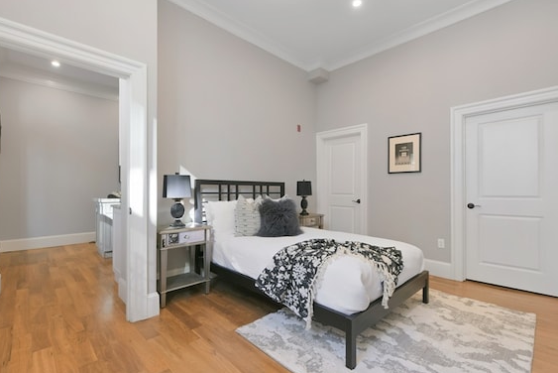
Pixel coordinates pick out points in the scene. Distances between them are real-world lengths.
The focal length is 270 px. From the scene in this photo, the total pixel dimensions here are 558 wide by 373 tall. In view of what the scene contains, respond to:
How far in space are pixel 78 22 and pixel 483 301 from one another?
4305 millimetres

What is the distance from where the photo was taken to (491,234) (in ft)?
10.7

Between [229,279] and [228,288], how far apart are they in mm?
356

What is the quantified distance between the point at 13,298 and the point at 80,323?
3.55 feet

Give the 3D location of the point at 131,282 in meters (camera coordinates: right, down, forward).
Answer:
(-1.25, 0.80, 2.14)

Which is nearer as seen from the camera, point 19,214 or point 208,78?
point 208,78

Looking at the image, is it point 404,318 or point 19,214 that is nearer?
point 404,318

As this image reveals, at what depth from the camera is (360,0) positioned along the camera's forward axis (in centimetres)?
313

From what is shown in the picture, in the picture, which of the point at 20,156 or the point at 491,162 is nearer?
the point at 491,162

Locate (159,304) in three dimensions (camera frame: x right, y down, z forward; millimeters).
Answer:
(-1087, 1058, 2307)

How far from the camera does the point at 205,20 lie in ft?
10.8

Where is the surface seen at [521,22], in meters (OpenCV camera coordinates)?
(2.58, -1.75, 3.04)

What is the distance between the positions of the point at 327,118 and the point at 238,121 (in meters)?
1.75

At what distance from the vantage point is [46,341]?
178 cm

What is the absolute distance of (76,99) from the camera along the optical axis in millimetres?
4829

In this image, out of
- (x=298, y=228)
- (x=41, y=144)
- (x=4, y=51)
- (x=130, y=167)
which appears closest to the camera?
(x=130, y=167)

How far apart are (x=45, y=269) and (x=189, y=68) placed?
318cm

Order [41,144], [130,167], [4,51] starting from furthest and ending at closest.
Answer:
[41,144]
[4,51]
[130,167]

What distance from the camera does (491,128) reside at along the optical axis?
3.26 m

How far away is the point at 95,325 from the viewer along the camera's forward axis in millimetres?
2028

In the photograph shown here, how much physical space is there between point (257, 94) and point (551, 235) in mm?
3791

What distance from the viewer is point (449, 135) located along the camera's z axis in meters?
3.46

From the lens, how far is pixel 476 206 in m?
3.34
